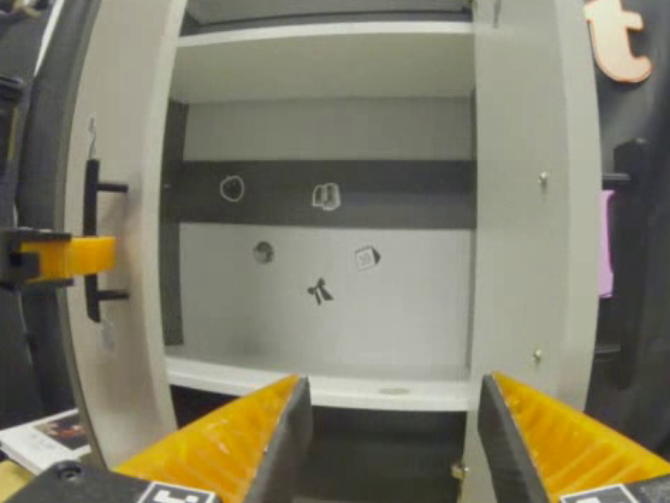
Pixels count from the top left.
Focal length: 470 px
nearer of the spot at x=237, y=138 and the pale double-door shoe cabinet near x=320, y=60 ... pale double-door shoe cabinet near x=320, y=60
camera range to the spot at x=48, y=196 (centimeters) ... 93.5
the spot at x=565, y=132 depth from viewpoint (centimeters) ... 17.1
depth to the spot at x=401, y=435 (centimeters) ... 67.6
